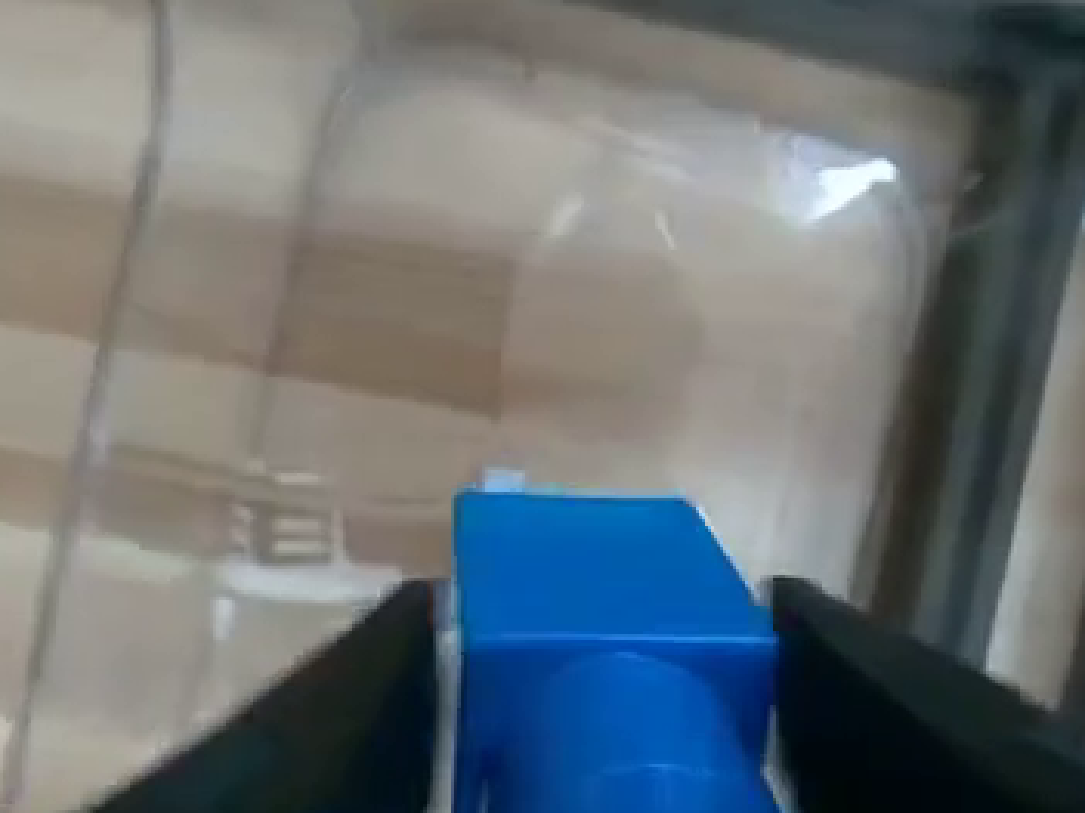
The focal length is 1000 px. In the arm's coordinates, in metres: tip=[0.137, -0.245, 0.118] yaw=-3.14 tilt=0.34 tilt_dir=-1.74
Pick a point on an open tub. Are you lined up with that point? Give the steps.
Open tub: at (533, 381)
Spot straight below the gripper: (614, 614)
Offset right in the image: about 0.000 m
Offset up in the image: about 0.030 m
Image right, in the arm's axes = (cos(yaw), sin(yaw)) = (cos(-3.14), sin(-3.14)) = (-1.000, -0.002)
Image up, in the arm's axes = (-sin(yaw), cos(yaw)) = (0.002, -1.000)
Move = offset right * image right + offset up * image up = 0.000 * (-1.000, -0.002) + 0.030 * (0.002, -1.000) = (0.000, -0.030) m
Goal = tip + move = (0.137, -0.245) + (0.000, -0.030) = (0.137, -0.275) m
Distance to move = sqrt(0.000^2 + (-0.030)^2) = 0.030 m
Lined up (within 0.02 m)? 0.030 >= 0.02, so no
